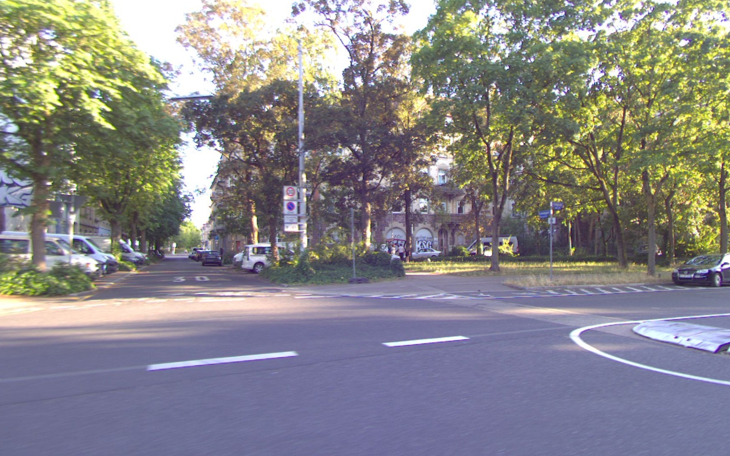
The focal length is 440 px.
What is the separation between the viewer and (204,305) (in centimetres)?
1192

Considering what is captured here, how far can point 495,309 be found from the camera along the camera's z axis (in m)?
10.6

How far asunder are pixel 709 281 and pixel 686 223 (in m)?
14.9

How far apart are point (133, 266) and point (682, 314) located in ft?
107

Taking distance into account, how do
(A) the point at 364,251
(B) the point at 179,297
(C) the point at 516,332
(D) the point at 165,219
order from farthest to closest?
(D) the point at 165,219 → (A) the point at 364,251 → (B) the point at 179,297 → (C) the point at 516,332

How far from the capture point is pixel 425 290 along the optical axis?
16.1m

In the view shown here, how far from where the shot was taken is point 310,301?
1265cm

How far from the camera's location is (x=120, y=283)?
67.1ft

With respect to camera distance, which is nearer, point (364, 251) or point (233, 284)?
point (233, 284)

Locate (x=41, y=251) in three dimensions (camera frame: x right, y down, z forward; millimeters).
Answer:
(-10561, 744, 14904)

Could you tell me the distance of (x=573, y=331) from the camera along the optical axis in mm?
7817

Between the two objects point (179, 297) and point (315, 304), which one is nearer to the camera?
point (315, 304)

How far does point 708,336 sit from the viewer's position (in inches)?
258

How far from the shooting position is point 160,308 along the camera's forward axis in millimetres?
11616

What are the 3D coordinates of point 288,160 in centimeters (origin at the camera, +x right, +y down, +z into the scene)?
(-402, -338, 2348)

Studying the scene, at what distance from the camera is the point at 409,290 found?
1598cm

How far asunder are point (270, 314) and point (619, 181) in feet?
96.3

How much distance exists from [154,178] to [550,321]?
34986 mm

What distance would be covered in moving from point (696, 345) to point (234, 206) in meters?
28.9

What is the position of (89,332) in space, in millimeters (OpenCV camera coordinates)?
(-4950, 1822, 8086)

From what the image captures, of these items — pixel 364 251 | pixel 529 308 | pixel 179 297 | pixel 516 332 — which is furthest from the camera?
pixel 364 251

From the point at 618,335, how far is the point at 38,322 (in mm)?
11457

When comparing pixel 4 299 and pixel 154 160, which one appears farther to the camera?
pixel 154 160
